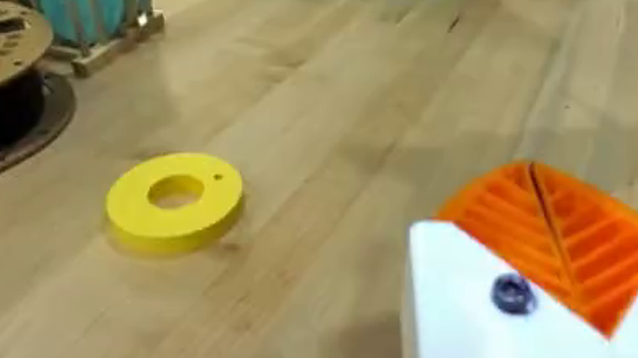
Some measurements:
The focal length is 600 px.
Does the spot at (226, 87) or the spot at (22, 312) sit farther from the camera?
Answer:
The spot at (226, 87) is more distant.
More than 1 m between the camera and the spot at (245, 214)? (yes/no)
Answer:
No
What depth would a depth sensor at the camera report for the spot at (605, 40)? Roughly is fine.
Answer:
The camera is 0.63 m from the spot at (605, 40).
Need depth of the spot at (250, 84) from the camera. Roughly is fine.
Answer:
Around 0.56 m.
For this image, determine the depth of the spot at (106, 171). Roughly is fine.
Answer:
About 0.46 m.
